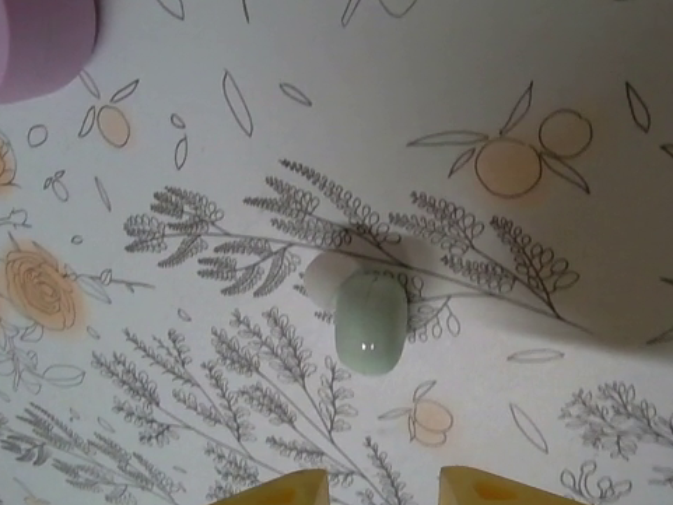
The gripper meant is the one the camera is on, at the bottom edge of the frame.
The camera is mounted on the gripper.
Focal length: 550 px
> How far ahead of the fingertips, along the approach axis, is the pink case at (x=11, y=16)?
A: 5.0 centimeters
B: 2.5 centimeters
C: 3.5 centimeters
C
> Exercise: find the lateral displacement from the fingertips to the pink case.
A: 6.4 centimeters right
B: 6.4 centimeters left
B
